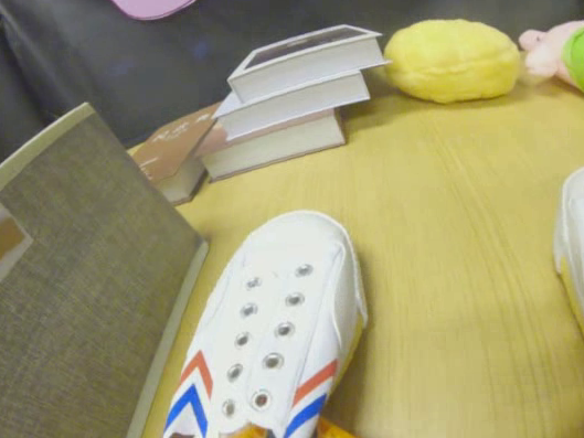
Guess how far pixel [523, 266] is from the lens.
Estimated at 0.192 m.
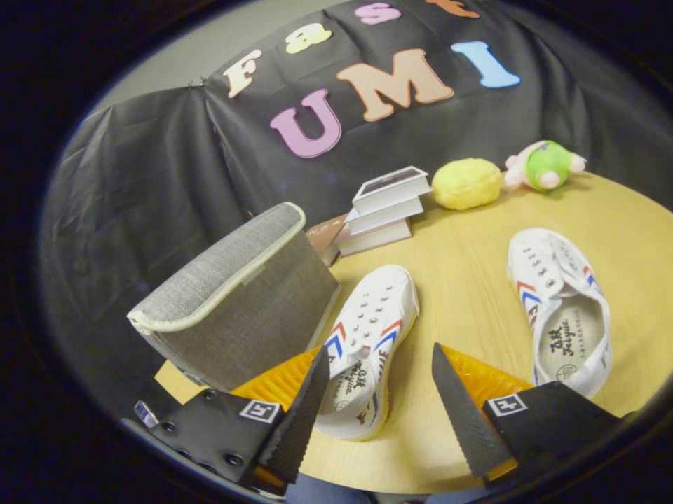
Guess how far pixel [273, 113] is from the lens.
Estimated at 0.910 m.
